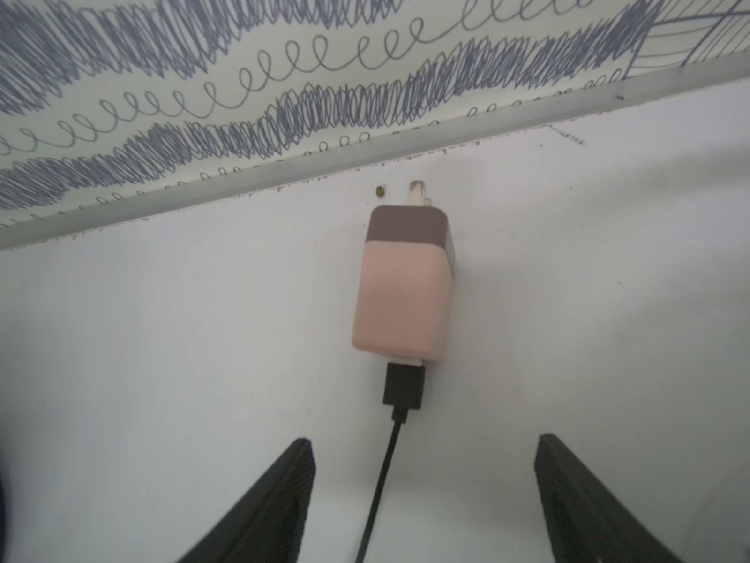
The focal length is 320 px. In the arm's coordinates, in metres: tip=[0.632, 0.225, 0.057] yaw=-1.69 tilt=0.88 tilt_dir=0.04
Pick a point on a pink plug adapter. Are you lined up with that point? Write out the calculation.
Pink plug adapter: at (406, 249)
Where the gripper would land, going straight down: (439, 447)
Gap right in the picture ≈ -0.004 m
Gap up in the picture ≈ 0.059 m
Picture right, in the arm's axes = (cos(yaw), sin(yaw)) = (cos(-1.69), sin(-1.69)) = (-0.119, -0.993)
Picture up, in the arm's axes = (-sin(yaw), cos(yaw)) = (0.993, -0.119)
Move = gap right × picture right + gap up × picture up = -0.004 × (-0.119, -0.993) + 0.059 × (0.993, -0.119) = (0.059, -0.003) m
Target = tip + move = (0.632, 0.225) + (0.059, -0.003) = (0.691, 0.222) m
Length of the move = √(0.059² + (-0.003)²) = 0.059 m
Lined up (within 0.02 m)? 0.059 ≥ 0.02, so no
